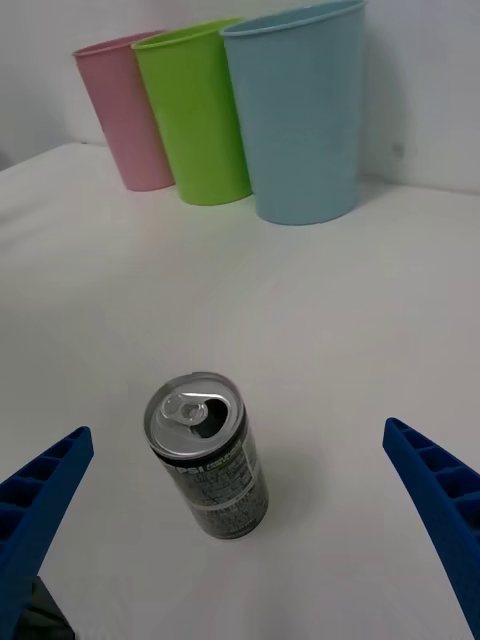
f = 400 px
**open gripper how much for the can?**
approx. 4.8 centimetres

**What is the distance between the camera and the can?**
approx. 18.1 centimetres

